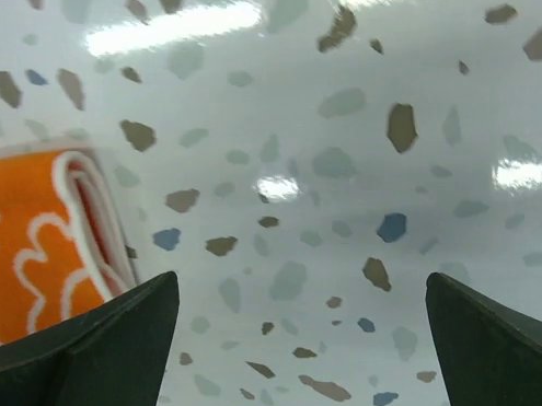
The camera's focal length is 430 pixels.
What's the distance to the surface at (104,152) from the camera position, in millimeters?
234mm
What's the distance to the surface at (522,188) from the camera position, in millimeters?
171mm
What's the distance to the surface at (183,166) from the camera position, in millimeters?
221mm
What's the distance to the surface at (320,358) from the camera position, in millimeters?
234mm
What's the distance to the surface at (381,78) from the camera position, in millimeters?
176mm
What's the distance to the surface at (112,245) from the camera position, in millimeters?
248mm
